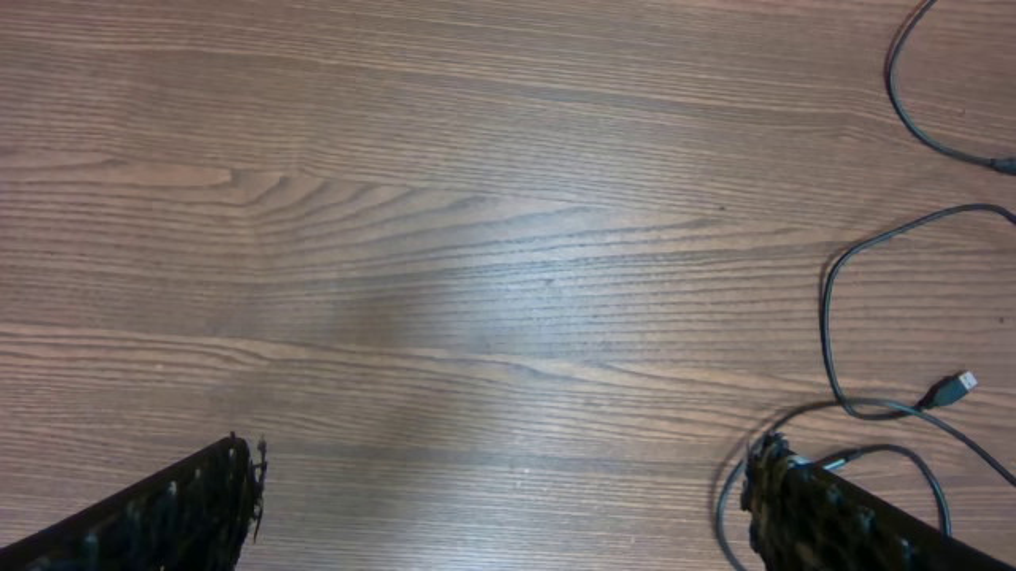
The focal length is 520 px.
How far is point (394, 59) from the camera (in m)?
0.39
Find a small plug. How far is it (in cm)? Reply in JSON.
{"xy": [950, 389], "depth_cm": 41.7}
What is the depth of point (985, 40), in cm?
44.8
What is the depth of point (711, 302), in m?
0.41
